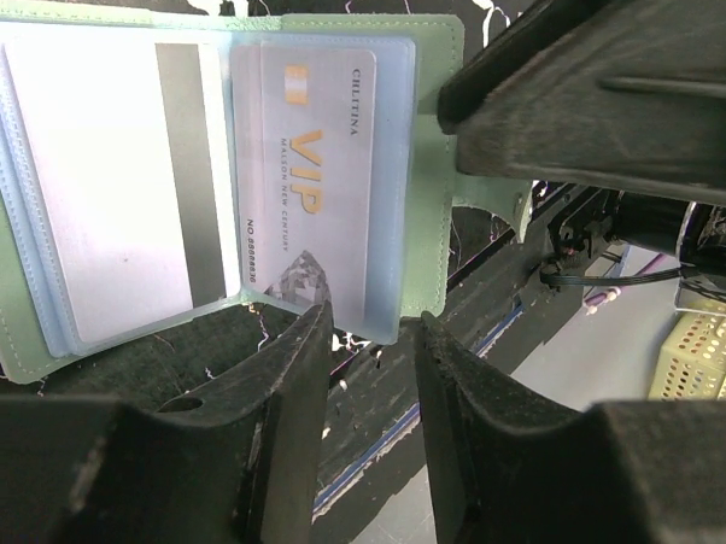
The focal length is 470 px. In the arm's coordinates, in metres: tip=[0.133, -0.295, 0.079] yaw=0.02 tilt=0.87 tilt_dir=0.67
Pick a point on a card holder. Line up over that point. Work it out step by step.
Card holder: at (124, 173)
Going straight down, the gripper lands at: (371, 318)
Gap right in the picture ≈ -0.049 m
Gap up in the picture ≈ 0.045 m
Picture right, in the arm's axes = (cos(yaw), sin(yaw)) = (cos(0.02), sin(0.02)) = (1.000, 0.020)
Picture up, in the arm's axes = (-sin(yaw), cos(yaw)) = (-0.020, 1.000)
Move = gap right × picture right + gap up × picture up = -0.049 × (1.000, 0.020) + 0.045 × (-0.020, 1.000) = (-0.050, 0.044) m
Target = tip + move = (0.133, -0.295) + (-0.050, 0.044) = (0.083, -0.251) m
Distance to move = √((-0.050)² + 0.044²) = 0.067 m
Lined up already (within 0.02 m)? 0.067 ≥ 0.02, so no
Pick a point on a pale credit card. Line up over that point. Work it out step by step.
Pale credit card: at (306, 206)
Going straight down, the gripper lands at: (371, 318)
Gap right in the picture ≈ -0.006 m
Gap up in the picture ≈ 0.033 m
Picture right, in the arm's axes = (cos(yaw), sin(yaw)) = (cos(0.02), sin(0.02)) = (1.000, 0.020)
Picture up, in the arm's axes = (-sin(yaw), cos(yaw)) = (-0.020, 1.000)
Move = gap right × picture right + gap up × picture up = -0.006 × (1.000, 0.020) + 0.033 × (-0.020, 1.000) = (-0.007, 0.033) m
Target = tip + move = (0.133, -0.295) + (-0.007, 0.033) = (0.126, -0.262) m
Distance to move = √((-0.007)² + 0.033²) = 0.034 m
Lined up already (within 0.02 m)? 0.034 ≥ 0.02, so no
